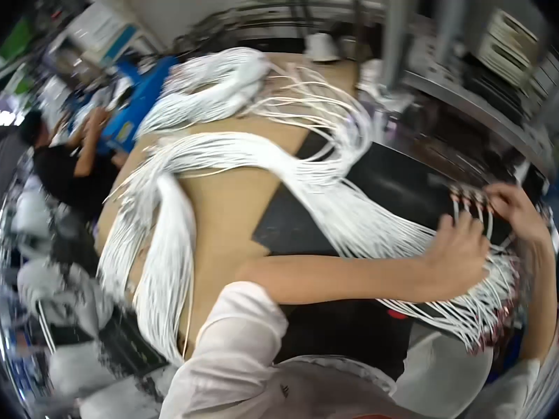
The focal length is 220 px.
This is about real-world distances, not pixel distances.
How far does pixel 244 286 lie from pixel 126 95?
1.027 meters

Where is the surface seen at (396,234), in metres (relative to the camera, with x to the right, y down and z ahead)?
(0.174, 0.036, 0.284)

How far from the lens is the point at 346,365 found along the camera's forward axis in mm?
379

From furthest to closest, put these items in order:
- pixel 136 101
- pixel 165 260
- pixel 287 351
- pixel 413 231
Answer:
pixel 136 101, pixel 287 351, pixel 165 260, pixel 413 231

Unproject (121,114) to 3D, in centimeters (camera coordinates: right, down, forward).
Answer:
(-70.7, -43.5, 69.9)

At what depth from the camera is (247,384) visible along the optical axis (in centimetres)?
15.8

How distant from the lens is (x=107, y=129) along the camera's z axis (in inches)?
27.93

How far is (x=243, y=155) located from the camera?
391mm

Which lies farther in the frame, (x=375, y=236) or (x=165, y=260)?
(x=165, y=260)

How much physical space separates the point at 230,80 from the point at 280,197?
0.332 meters

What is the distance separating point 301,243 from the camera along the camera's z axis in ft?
1.238

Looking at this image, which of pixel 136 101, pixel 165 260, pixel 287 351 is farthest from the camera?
pixel 136 101

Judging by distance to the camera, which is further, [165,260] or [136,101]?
[136,101]

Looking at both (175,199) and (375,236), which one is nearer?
(375,236)

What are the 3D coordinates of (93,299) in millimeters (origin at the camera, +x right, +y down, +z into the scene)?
(-1774, 827, 1323)

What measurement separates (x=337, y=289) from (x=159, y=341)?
0.420 meters

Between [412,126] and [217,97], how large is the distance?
17.46 inches

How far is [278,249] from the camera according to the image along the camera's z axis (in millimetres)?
371

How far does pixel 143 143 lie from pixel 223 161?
38.3 centimetres

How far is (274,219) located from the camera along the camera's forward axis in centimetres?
37.5

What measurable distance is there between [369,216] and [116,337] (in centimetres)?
271.5

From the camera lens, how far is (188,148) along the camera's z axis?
40.9 centimetres

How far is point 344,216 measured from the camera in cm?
31.0
